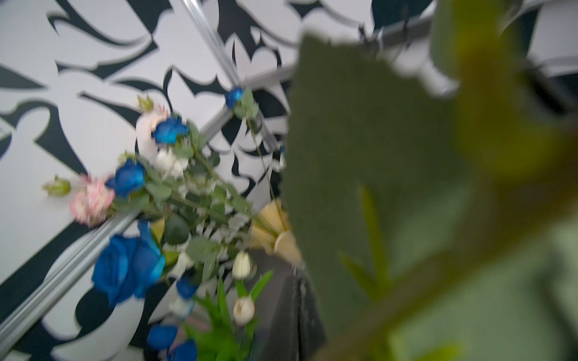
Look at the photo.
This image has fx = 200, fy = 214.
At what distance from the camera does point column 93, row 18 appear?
43.9 centimetres
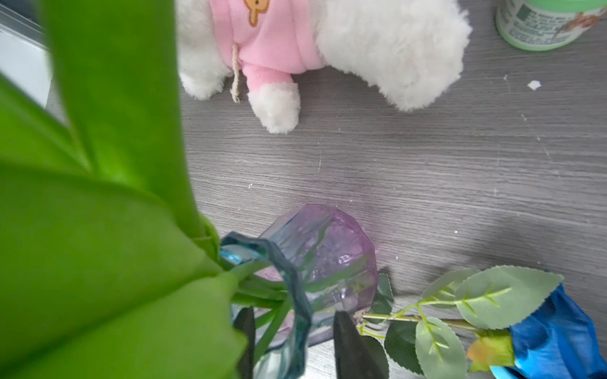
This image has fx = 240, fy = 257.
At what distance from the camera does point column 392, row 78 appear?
16.3 centimetres
